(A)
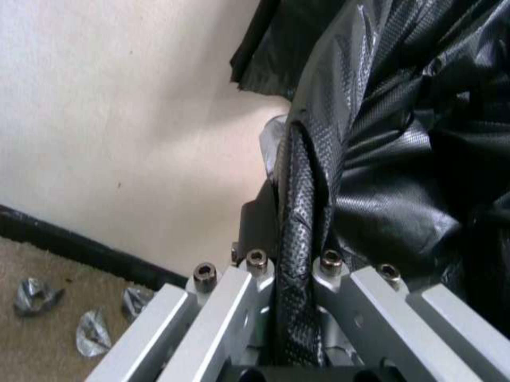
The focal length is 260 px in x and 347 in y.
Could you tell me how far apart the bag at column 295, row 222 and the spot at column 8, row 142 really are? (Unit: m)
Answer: 0.413 meters
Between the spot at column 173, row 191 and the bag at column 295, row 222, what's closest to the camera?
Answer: The bag at column 295, row 222
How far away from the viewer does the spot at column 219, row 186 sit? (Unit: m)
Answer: 0.394 meters
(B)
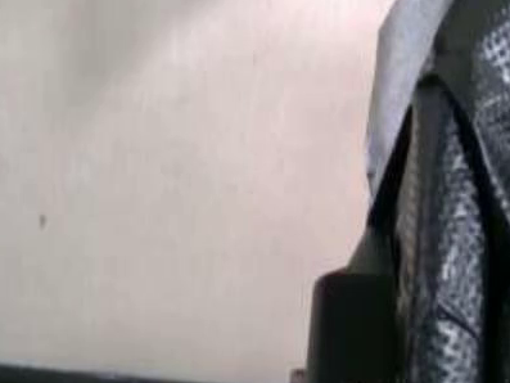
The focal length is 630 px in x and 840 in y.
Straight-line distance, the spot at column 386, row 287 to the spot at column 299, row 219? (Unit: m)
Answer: 0.330 meters
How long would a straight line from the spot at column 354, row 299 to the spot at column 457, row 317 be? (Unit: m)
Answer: 0.023 meters
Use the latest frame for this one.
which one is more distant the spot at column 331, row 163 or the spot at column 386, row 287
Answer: The spot at column 331, row 163
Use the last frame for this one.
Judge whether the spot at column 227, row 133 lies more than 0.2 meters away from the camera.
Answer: Yes
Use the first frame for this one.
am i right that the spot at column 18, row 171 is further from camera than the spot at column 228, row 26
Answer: Yes
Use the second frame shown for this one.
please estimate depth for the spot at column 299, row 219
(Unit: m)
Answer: 0.449 meters
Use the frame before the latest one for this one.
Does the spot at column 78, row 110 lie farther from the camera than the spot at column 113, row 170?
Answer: No
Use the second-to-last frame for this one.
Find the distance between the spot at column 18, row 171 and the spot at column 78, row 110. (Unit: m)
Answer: 0.132 meters
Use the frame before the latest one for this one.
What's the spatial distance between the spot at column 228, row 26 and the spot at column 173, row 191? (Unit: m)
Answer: 0.201 meters
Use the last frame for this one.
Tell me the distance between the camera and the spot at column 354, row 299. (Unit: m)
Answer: 0.119 meters
